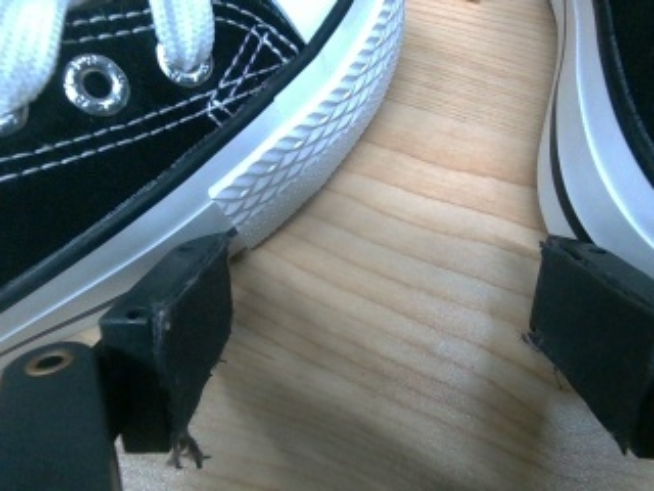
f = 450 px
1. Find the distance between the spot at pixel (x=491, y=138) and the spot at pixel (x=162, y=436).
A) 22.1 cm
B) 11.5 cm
B)
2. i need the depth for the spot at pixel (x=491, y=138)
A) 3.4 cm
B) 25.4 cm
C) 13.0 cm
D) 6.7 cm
C)
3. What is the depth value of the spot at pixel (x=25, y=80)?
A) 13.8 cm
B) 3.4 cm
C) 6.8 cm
C)
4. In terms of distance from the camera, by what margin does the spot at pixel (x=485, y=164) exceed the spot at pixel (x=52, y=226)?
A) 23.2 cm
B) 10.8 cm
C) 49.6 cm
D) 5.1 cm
D)
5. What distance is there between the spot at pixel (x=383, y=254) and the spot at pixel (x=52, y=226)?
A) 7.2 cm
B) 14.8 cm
A)
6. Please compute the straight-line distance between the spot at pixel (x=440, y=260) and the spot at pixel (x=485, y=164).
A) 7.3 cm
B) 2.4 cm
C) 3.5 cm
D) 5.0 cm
C)
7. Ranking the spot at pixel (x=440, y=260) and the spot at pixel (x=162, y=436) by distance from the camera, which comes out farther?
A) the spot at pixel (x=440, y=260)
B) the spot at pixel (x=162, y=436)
A)
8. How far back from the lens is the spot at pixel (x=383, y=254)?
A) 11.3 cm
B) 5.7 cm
A)
